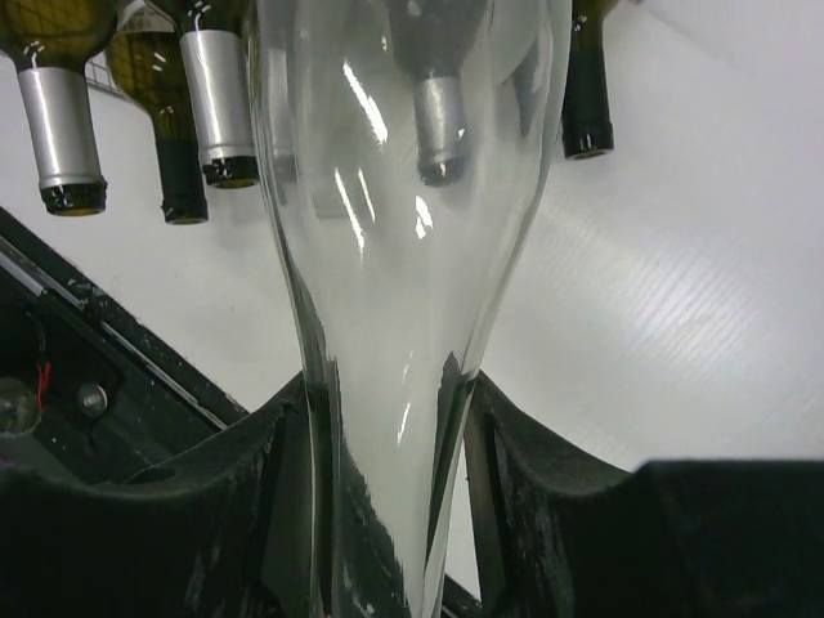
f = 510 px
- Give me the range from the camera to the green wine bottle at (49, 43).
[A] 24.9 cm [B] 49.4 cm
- [A]
